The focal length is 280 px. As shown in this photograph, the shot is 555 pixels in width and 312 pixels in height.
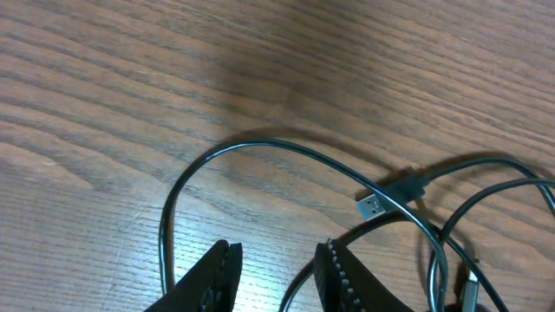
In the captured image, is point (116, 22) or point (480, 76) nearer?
point (116, 22)

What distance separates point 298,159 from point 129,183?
0.096 m

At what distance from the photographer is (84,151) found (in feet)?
0.495

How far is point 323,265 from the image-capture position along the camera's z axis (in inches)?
3.48

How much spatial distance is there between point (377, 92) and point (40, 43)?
7.23 inches

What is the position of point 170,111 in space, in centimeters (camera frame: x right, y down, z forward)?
(-6.0, -2.5, 15.4)

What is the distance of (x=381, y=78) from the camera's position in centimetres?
16.6

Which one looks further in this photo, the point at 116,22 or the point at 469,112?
the point at 469,112

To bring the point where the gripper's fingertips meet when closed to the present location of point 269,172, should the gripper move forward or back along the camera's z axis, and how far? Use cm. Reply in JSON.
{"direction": "forward", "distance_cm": 6.8}

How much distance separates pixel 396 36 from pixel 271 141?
9.6 cm

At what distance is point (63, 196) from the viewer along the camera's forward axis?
15.2 cm

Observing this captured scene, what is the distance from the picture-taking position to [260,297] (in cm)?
17.0

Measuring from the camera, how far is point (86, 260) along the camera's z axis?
0.157 meters

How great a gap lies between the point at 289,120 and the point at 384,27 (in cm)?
7.8

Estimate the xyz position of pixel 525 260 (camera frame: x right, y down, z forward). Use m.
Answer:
(0.167, 0.071, 0.189)

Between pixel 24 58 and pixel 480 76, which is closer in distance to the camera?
pixel 24 58

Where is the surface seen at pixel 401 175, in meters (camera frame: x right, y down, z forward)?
(0.075, 0.012, 0.173)

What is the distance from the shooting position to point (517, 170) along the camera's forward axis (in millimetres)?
182

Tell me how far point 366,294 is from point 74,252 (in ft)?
0.542

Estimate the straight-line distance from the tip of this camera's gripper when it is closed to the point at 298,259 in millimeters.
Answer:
82

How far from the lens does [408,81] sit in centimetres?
16.8

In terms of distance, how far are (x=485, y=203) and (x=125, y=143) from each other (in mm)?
223

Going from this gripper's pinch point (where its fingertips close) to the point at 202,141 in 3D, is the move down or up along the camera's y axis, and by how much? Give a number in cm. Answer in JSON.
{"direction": "up", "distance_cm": 4.2}

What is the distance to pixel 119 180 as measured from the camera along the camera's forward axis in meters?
0.154

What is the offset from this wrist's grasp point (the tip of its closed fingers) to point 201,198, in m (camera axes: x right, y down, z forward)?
(-0.043, -0.010, 0.065)
